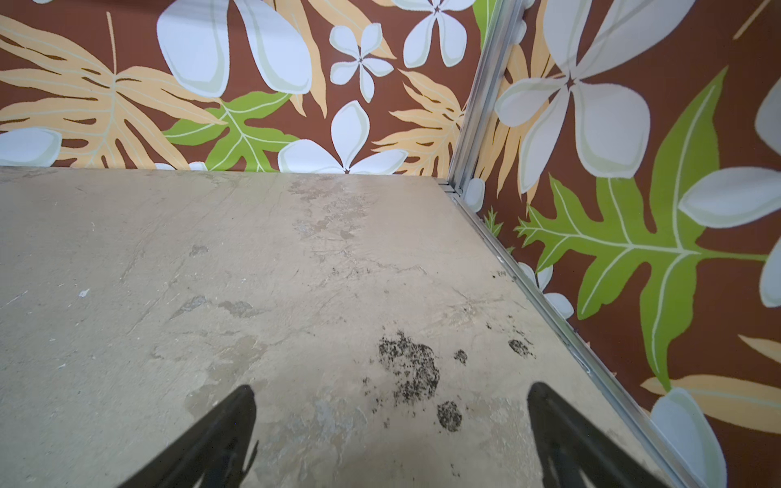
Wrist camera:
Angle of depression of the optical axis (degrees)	37°
